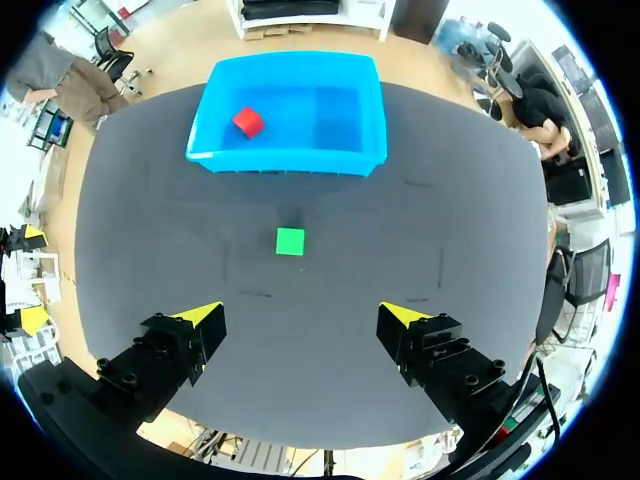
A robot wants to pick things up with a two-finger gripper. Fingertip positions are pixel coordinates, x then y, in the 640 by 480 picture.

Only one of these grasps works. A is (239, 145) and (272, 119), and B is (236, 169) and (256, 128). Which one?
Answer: A

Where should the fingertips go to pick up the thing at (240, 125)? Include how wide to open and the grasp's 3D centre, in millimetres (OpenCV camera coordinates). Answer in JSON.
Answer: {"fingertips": [[237, 139], [264, 115]], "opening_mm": 52, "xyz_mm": [-83, -152, 270]}

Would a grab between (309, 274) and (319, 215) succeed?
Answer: No

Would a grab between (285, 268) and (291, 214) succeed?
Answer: Yes

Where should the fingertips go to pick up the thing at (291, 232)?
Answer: [[272, 241], [312, 242]]

